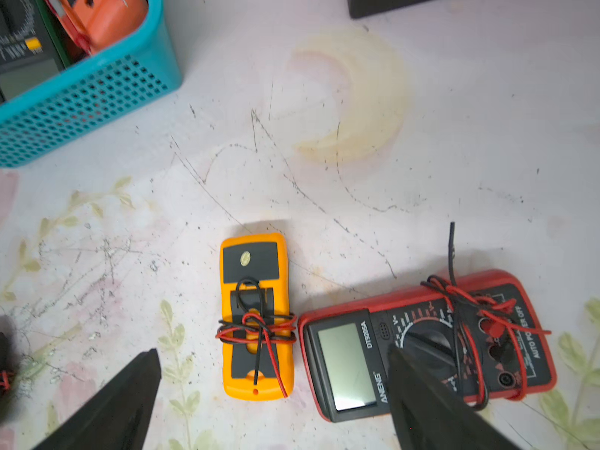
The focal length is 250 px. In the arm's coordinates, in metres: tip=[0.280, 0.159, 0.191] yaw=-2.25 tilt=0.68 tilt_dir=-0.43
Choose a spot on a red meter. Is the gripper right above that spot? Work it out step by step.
Red meter: pixel (347, 335)
Where the gripper would land: (302, 306)
Gap right in the image ≈ 0.042 m
Gap up in the image ≈ -0.017 m
Image right, in the arm's axes = (cos(yaw), sin(yaw)) = (cos(-2.25), sin(-2.25)) = (-0.628, -0.778)
Image up, in the arm's axes = (-sin(yaw), cos(yaw)) = (0.778, -0.628)
Move = gap right × image right + gap up × image up = 0.042 × (-0.628, -0.778) + (-0.017) × (0.778, -0.628) = (-0.040, -0.022) m
New position = tip + move = (0.280, 0.159) + (-0.040, -0.022) = (0.240, 0.137) m
Length of the move = √((-0.040)² + (-0.022)²) = 0.046 m
Lined up (within 0.02 m)? 0.046 ≥ 0.02, so no
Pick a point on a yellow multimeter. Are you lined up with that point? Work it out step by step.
Yellow multimeter: pixel (257, 369)
Where the gripper would land: (302, 306)
Gap right in the image ≈ -0.034 m
Gap up in the image ≈ -0.043 m
Image right, in the arm's axes = (cos(yaw), sin(yaw)) = (cos(-2.25), sin(-2.25)) = (-0.628, -0.778)
Image up, in the arm's axes = (-sin(yaw), cos(yaw)) = (0.778, -0.628)
Move = gap right × image right + gap up × image up = -0.034 × (-0.628, -0.778) + (-0.043) × (0.778, -0.628) = (-0.012, 0.053) m
New position = tip + move = (0.280, 0.159) + (-0.012, 0.053) = (0.268, 0.212) m
Length of the move = √((-0.012)² + 0.053²) = 0.054 m
Lined up (within 0.02 m)? 0.054 ≥ 0.02, so no
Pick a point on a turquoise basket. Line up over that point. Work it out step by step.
Turquoise basket: pixel (125, 77)
Where the gripper would land: (302, 306)
Gap right in the image ≈ -0.177 m
Gap up in the image ≈ 0.218 m
Image right, in the arm's axes = (cos(yaw), sin(yaw)) = (cos(-2.25), sin(-2.25)) = (-0.628, -0.778)
Image up, in the arm's axes = (-sin(yaw), cos(yaw)) = (0.778, -0.628)
Move = gap right × image right + gap up × image up = -0.177 × (-0.628, -0.778) + 0.218 × (0.778, -0.628) = (0.281, 0.001) m
New position = tip + move = (0.280, 0.159) + (0.281, 0.001) = (0.561, 0.160) m
Length of the move = √(0.281² + 0.001²) = 0.281 m
Lined up before the move (within 0.02 m)? 0.281 ≥ 0.02, so no
